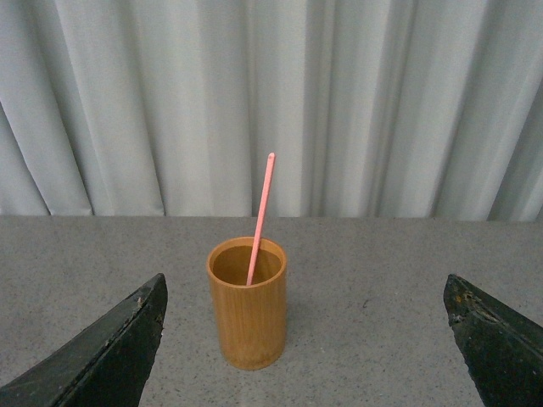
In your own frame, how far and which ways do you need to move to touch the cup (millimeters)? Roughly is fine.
30 millimeters to the left, 183 millimeters down, 158 millimeters forward
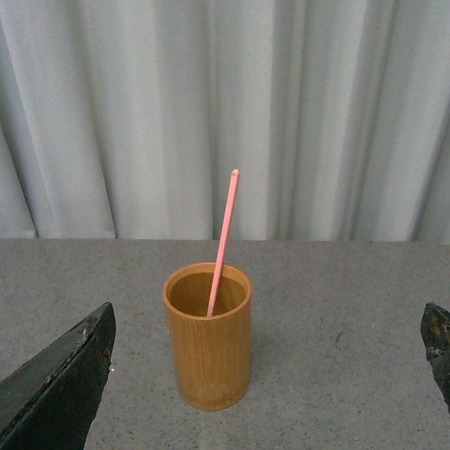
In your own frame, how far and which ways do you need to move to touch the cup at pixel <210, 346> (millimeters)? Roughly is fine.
26 millimeters to the left, 183 millimeters down, 157 millimeters forward
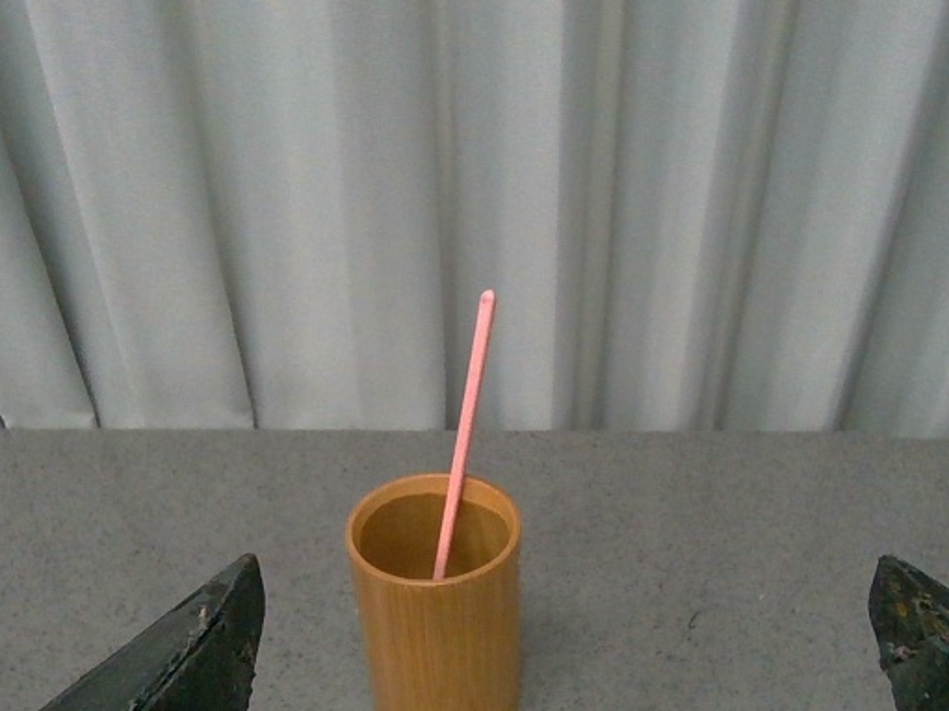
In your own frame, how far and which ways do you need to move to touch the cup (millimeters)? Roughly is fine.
31 millimeters to the left, 184 millimeters down, 159 millimeters forward
